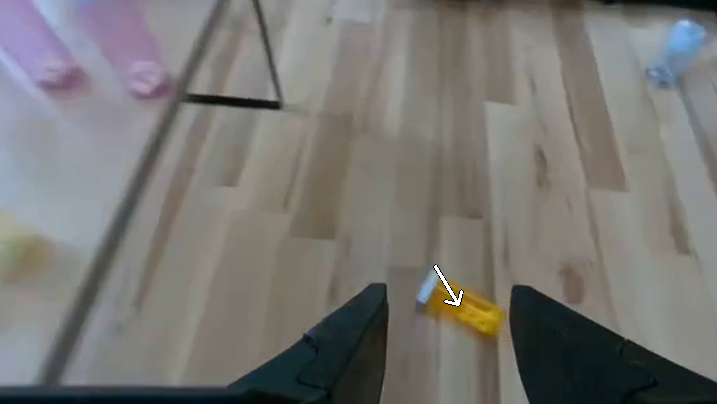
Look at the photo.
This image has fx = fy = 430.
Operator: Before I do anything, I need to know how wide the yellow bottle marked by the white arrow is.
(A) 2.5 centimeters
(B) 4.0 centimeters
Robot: (A)
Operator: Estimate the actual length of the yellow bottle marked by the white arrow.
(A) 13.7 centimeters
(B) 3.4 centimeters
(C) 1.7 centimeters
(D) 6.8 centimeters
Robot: (D)
